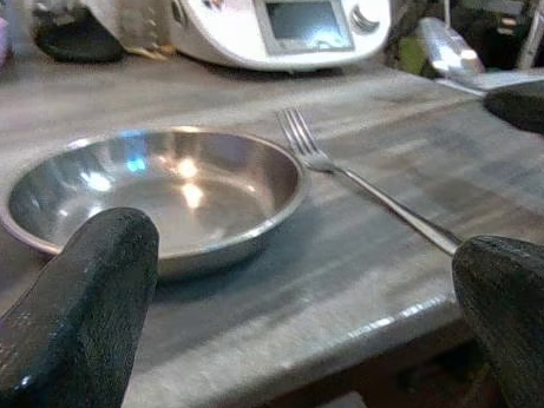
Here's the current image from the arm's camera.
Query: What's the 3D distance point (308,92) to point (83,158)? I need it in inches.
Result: approx 12.2 in
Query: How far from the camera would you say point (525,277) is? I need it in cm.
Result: Roughly 7.8 cm.
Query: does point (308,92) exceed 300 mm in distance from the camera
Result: Yes
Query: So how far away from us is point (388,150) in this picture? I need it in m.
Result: Approximately 0.381 m.
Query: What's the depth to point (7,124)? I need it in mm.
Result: About 420 mm from the camera.
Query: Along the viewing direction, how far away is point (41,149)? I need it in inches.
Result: Approximately 14.3 in.
